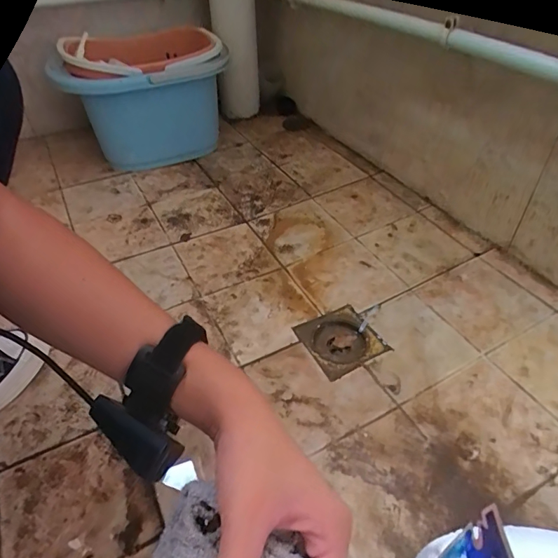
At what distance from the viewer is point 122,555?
0.412 m

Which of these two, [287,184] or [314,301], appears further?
[287,184]

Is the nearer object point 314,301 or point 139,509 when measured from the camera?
point 139,509

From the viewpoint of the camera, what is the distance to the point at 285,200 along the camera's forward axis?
2.754 ft

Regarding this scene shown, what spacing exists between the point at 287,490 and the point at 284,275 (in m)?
0.478

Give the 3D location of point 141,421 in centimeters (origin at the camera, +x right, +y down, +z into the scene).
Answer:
(-9.5, 9.9, 29.0)

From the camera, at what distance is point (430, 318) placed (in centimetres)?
62.2

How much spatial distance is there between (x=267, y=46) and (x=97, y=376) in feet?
2.878

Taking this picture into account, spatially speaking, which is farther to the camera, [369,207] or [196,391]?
[369,207]

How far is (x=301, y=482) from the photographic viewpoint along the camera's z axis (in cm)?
24.3

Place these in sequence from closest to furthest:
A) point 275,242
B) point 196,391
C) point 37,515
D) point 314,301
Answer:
1. point 196,391
2. point 37,515
3. point 314,301
4. point 275,242

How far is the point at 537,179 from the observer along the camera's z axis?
614mm

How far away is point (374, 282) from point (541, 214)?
266 mm

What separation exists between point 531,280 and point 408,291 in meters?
0.193

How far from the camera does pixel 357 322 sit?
24.89 inches

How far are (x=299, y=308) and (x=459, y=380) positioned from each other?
0.792ft

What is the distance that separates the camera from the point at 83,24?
98.3 centimetres

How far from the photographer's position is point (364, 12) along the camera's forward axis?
2.342ft

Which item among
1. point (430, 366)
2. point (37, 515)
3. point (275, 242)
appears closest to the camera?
point (37, 515)

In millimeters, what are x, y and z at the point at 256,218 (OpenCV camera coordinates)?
(-42, -117, 808)

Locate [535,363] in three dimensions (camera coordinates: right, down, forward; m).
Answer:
(0.340, 0.112, 0.558)

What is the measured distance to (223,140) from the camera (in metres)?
1.047
